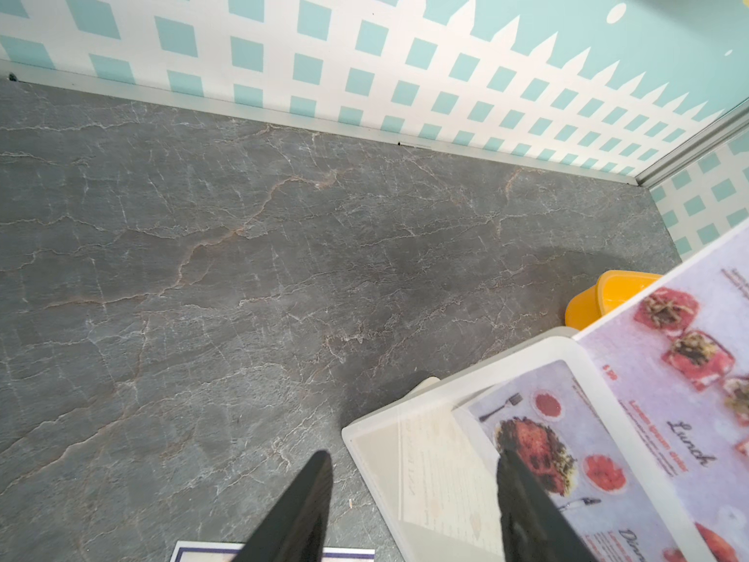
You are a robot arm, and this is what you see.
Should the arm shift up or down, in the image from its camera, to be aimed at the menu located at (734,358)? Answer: Camera frame says up.
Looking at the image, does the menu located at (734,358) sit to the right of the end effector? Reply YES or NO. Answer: YES
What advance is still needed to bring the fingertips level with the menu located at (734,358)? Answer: The menu located at (734,358) is 29 mm ahead.
